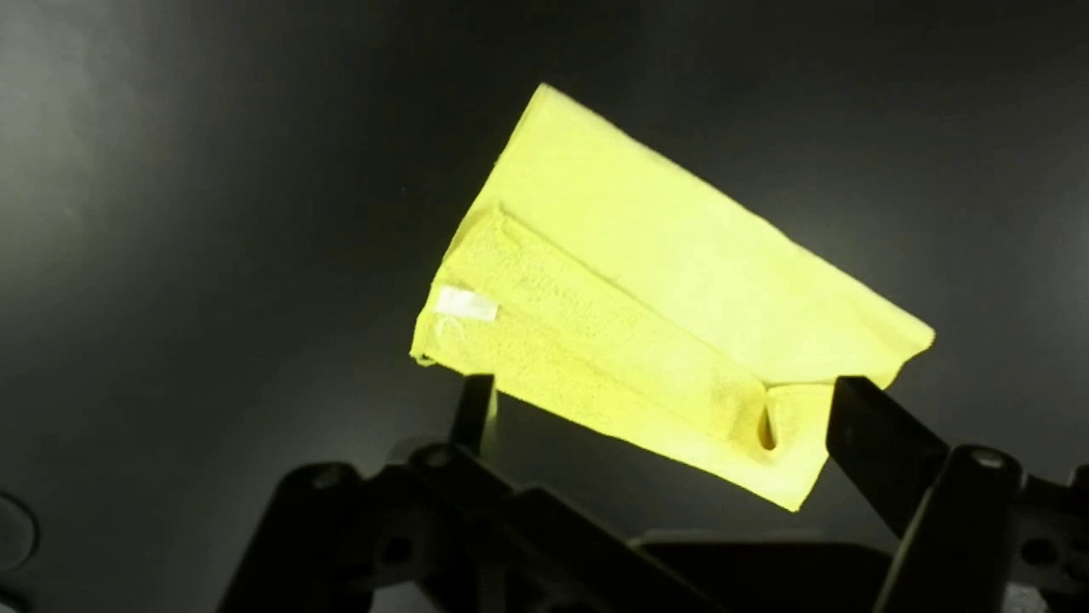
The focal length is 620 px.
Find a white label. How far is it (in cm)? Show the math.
Location: (465, 303)
Edge pixels: (437, 298), (497, 309)
Apparent size = √((497 − 437)² + (309 − 298)²) = 61 px
Physical size ≈ 3.8 cm
Distance from the camera = focal length × physical size ÷ apparent size = 620 × 3.8 ÷ 61 = 38.6 cm
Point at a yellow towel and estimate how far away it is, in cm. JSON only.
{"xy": [681, 254], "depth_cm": 40.7}
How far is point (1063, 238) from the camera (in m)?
0.441
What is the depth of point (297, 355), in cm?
39.5
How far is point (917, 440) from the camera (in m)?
0.126
